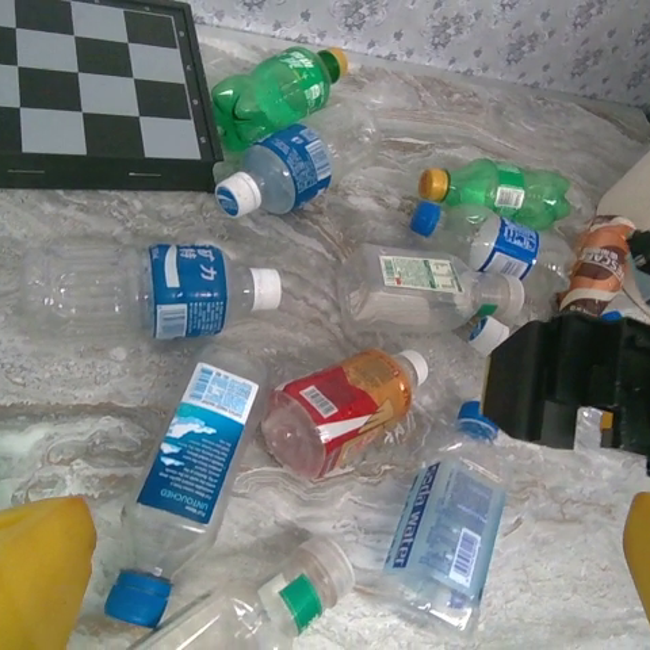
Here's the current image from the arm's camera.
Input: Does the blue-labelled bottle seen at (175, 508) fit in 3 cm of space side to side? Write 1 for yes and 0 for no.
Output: 0
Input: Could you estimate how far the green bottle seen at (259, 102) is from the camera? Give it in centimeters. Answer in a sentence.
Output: In this image, the depth of the green bottle seen at (259, 102) is roughly 44.3 cm.
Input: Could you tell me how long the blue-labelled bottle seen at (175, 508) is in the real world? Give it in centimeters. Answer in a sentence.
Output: At full length, the blue-labelled bottle seen at (175, 508) measures close to 16.2 cm.
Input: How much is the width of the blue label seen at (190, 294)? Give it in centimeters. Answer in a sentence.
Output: The blue label seen at (190, 294) is approximately 4.6 cm in width.
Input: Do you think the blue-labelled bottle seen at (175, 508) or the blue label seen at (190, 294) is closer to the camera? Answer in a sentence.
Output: Of the blue-labelled bottle seen at (175, 508) and the blue label seen at (190, 294), the camera is closer to the blue-labelled bottle.
